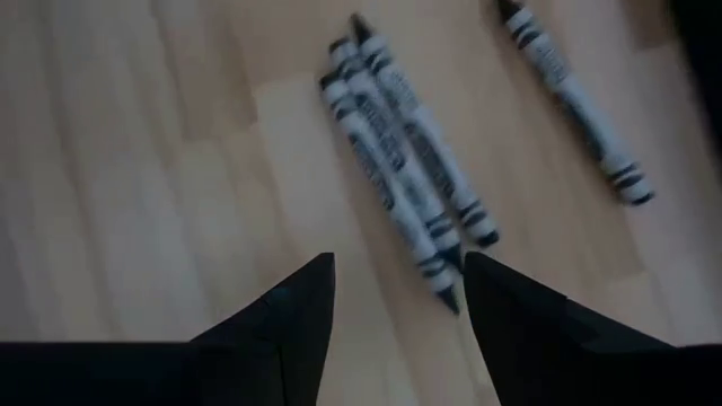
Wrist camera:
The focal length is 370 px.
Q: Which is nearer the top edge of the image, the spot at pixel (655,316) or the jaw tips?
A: The jaw tips.
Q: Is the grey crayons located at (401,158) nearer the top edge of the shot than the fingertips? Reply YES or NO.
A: YES.
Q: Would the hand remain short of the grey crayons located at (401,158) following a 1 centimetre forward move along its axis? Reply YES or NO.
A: YES.
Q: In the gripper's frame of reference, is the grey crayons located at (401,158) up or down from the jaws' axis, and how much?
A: 0.028 metres up.
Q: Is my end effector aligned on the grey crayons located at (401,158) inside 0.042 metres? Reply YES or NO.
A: YES.
